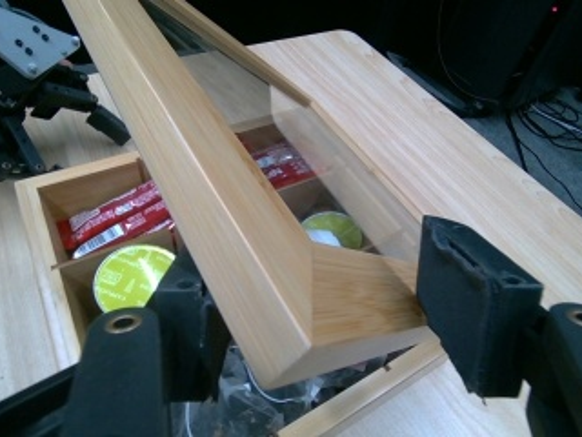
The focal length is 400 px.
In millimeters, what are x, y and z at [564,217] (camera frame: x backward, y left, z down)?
(-412, -289, -1)

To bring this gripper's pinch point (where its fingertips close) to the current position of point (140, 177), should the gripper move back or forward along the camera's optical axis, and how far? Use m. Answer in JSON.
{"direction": "forward", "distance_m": 0.187}

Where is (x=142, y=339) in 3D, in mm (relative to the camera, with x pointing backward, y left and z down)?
(-61, 23, 19)

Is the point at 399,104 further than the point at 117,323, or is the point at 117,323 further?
the point at 399,104

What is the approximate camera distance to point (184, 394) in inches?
3.04

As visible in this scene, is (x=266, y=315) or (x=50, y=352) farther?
(x=50, y=352)

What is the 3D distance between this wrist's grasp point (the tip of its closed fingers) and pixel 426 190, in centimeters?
33.0

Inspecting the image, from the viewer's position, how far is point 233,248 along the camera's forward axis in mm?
71

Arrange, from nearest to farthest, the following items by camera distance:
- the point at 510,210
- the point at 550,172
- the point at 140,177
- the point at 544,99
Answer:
the point at 140,177, the point at 510,210, the point at 550,172, the point at 544,99

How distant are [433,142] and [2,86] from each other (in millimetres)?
418

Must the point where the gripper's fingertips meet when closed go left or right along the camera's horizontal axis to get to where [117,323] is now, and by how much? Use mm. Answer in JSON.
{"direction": "left", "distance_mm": 39}

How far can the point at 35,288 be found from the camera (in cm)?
29.4

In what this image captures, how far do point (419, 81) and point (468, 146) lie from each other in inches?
51.57

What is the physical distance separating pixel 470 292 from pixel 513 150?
1702 millimetres

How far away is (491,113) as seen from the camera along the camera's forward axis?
165.9 cm

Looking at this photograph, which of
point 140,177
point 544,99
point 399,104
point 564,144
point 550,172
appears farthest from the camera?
point 544,99

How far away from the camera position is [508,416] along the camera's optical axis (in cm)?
27.8

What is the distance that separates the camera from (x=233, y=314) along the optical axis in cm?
7.0

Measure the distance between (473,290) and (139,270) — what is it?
0.205 meters

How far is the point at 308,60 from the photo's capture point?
543mm

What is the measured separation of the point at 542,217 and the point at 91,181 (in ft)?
1.392

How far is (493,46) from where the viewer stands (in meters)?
1.430

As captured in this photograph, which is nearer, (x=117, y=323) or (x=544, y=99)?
(x=117, y=323)

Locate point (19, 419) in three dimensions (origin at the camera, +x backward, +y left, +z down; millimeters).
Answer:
(-57, 39, 29)

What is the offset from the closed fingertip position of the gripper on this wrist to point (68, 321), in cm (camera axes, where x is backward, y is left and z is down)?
(-9.6, 12.7, 4.8)

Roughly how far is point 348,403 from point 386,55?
1679 millimetres

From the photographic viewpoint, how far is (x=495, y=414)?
0.278m
